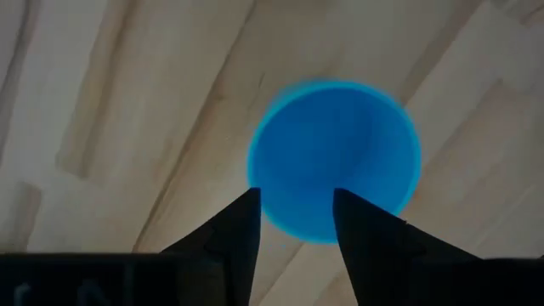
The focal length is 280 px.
Operator: How far away from the viewer does pixel 461,233 sit?
A: 26.0 centimetres
B: 12.2 centimetres
Robot: A
Operator: Pixel 403,96 is how far from the camera?
A: 21.8 centimetres
B: 38.5 centimetres
Robot: A
Operator: What's the camera depth reading for pixel 326,80?
A: 13.8 centimetres
B: 21.6 centimetres
C: 8.9 centimetres
D: 33.6 centimetres
Robot: B
